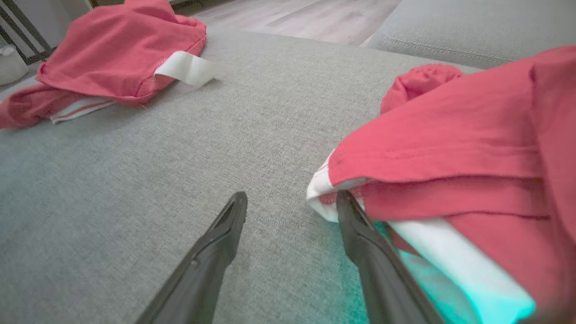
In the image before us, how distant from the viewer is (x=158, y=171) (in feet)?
0.474

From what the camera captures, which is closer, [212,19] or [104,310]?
[104,310]

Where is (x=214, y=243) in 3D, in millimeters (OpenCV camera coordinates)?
(-26, 22, 78)

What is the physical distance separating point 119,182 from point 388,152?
161 millimetres

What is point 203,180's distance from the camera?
0.445 feet

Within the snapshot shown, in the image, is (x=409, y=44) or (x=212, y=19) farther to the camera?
(x=212, y=19)

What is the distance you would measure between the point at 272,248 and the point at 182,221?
5.3 centimetres

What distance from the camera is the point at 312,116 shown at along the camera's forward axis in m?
0.166

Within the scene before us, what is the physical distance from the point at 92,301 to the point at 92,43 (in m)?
0.212

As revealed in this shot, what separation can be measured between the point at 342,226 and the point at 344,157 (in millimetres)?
31

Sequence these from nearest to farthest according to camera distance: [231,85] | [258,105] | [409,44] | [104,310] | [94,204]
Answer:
[104,310], [94,204], [258,105], [231,85], [409,44]

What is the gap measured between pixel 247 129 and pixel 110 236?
4.14 inches

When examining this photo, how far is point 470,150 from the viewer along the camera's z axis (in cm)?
8.7

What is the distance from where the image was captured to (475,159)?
0.084 meters

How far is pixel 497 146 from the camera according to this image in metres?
0.086

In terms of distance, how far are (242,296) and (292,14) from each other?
6.803 ft

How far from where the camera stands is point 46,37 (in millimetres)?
1386

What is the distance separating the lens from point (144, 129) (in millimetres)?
173

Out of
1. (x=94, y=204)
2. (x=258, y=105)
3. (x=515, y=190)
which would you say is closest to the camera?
(x=515, y=190)

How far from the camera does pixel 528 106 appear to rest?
0.085 meters

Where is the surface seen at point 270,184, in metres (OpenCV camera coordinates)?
(-0.010, 0.002, 0.129)

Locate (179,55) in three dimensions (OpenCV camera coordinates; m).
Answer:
(-0.096, -0.110, 0.192)

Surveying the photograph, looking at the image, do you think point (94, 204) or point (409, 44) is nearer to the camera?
point (94, 204)
